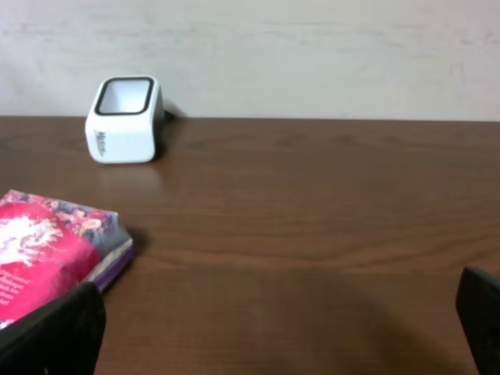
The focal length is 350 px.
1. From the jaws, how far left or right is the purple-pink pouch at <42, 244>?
0.171 m left
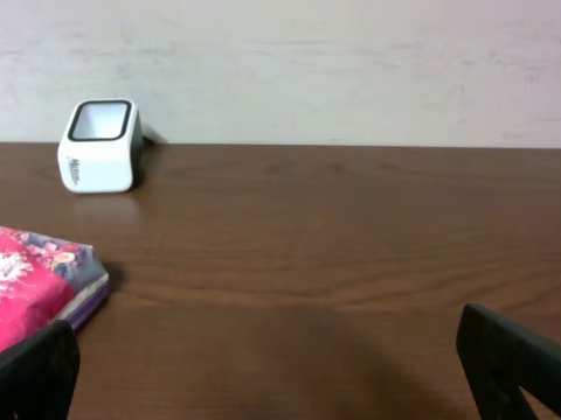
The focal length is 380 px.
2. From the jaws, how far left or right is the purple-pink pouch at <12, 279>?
0.171 m left
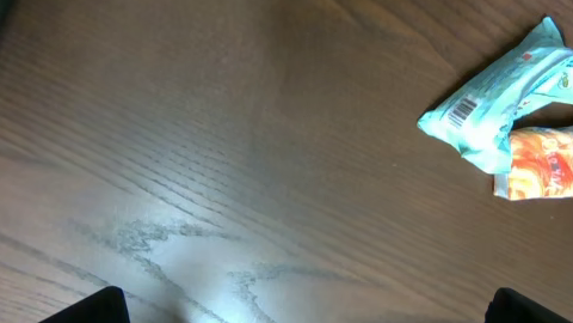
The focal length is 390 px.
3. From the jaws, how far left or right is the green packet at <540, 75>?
0.159 m right
